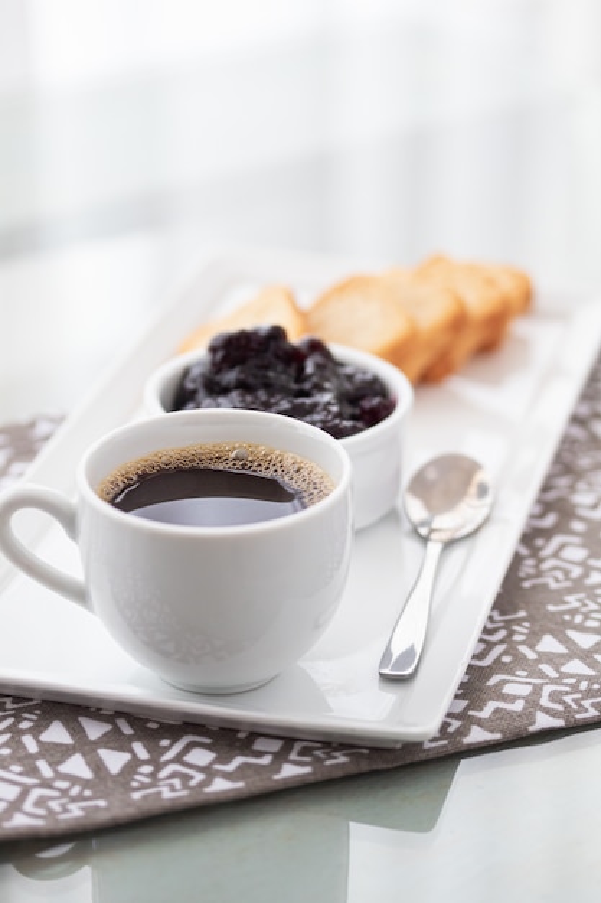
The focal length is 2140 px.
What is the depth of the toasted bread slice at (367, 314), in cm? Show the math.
Edges: (311, 307), (413, 340)
Physical size ≈ 3.9 cm
Size in the image = √((413 − 311)² + (340 − 307)²) = 107 px
Depth = focal length × physical size ÷ size in the image = 2140 × 3.9 ÷ 107 = 78.0 cm
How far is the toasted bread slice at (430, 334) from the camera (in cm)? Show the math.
Edges: (399, 268), (418, 382)
Physical size ≈ 4.2 cm
Size in the image = √((418 − 399)² + (382 − 268)²) = 116 px
Depth = focal length × physical size ÷ size in the image = 2140 × 4.2 ÷ 116 = 77.5 cm
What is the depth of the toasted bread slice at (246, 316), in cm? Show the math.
Edges: (178, 347), (307, 333)
Physical size ≈ 4.7 cm
Size in the image = √((307 − 178)² + (347 − 333)²) = 130 px
Depth = focal length × physical size ÷ size in the image = 2140 × 4.7 ÷ 130 = 77.4 cm
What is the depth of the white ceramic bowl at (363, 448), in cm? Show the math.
Edges: (154, 373), (396, 505)
Physical size ≈ 8.7 cm
Size in the image = √((396 − 154)² + (505 − 373)²) = 276 px
Depth = focal length × physical size ÷ size in the image = 2140 × 8.7 ÷ 276 = 67.5 cm
